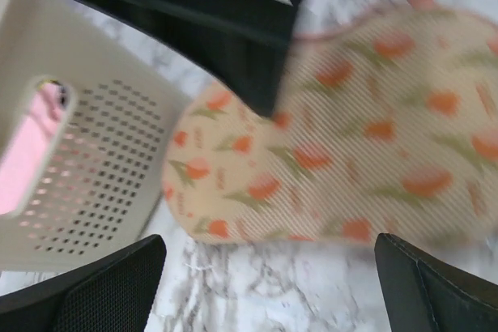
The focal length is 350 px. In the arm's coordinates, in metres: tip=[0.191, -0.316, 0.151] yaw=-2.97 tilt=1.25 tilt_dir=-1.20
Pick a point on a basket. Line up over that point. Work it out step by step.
Basket: at (27, 42)
Going straight down, the gripper lands at: (370, 274)
Error right in the picture ≈ -0.180 m
Error up in the picture ≈ 0.156 m
Picture right, in the arm's axes = (cos(yaw), sin(yaw)) = (cos(-2.97), sin(-2.97)) = (-0.985, -0.171)
Picture up, in the arm's axes = (-sin(yaw), cos(yaw)) = (0.171, -0.985)
Move = error right * picture right + error up * picture up = -0.180 * (-0.985, -0.171) + 0.156 * (0.171, -0.985) = (0.204, -0.123) m
New position = tip + move = (0.191, -0.316) + (0.204, -0.123) = (0.395, -0.439) m
Distance to move = sqrt(0.204^2 + (-0.123)^2) = 0.238 m
Lined up before moving (within 0.02 m)? 0.238 >= 0.02, so no
